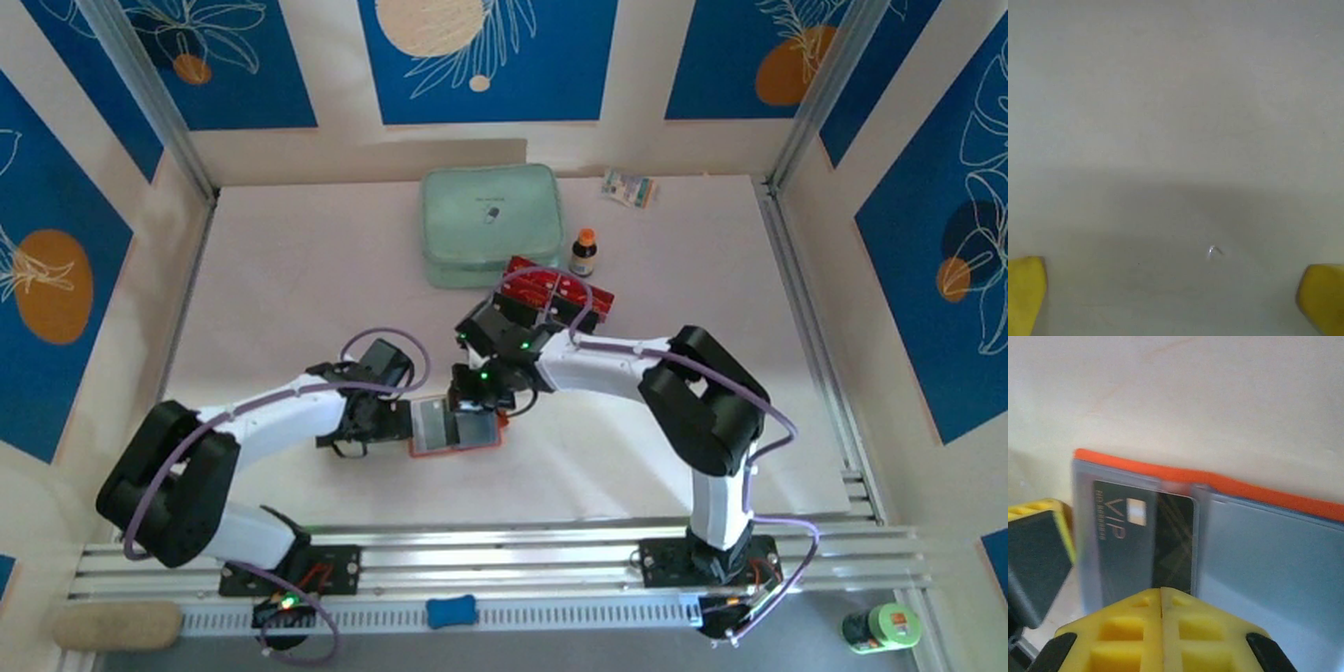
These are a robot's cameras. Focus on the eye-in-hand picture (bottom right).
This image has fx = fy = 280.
Please compare the point at (1021, 461) and the black card at (1142, 535) and say which is nearer to the camera.
black card at (1142, 535)

Of the point at (1287, 381) and the point at (1280, 638), which has the smaller depth?
point at (1287, 381)

camera to the point at (1130, 564) distance pls
In cm, please. Round it. Digits only.
13

Work out how far the point at (1144, 570) is from the camera's viewpoint. In cm, please. Round it. Digits only.
12

Please report the distance between the lens and the point at (1317, 428). In cm, please. Round it. Digits only.
8

